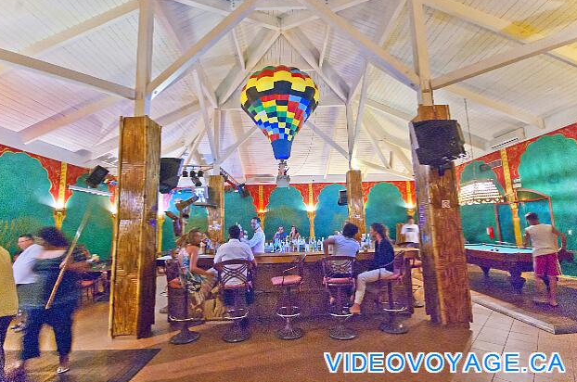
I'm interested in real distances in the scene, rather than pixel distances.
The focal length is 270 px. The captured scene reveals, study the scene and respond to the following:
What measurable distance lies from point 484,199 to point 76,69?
876 cm

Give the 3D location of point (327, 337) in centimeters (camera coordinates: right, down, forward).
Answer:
(48, 178, 333)

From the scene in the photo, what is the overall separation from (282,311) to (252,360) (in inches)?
49.3

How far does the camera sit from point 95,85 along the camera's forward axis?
374cm

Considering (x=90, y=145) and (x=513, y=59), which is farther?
(x=90, y=145)

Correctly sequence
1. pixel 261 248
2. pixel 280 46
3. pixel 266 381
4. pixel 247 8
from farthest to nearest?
pixel 280 46 → pixel 261 248 → pixel 247 8 → pixel 266 381

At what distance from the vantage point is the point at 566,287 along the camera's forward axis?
5484 millimetres

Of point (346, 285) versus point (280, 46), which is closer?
point (346, 285)

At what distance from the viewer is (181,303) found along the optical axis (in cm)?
410

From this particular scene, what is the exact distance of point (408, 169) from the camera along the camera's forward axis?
11.2 m

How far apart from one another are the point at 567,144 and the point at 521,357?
20.6 feet

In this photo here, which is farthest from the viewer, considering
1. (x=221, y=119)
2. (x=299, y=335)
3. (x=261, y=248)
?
(x=221, y=119)

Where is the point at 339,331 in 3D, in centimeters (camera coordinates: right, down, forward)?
(63, 172, 336)

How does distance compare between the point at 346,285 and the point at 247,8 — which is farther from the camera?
the point at 247,8

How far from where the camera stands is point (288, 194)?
13.1 meters

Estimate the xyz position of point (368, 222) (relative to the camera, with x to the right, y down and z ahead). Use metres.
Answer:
(3.70, 1.48, 12.71)

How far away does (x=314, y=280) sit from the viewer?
4.18m

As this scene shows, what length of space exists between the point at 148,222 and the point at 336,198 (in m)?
10.3

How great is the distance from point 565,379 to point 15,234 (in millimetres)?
9718

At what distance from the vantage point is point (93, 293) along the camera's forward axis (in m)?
5.63

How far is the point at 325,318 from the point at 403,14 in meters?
5.63

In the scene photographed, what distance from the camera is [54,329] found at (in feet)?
8.83

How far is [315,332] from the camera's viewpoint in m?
3.50
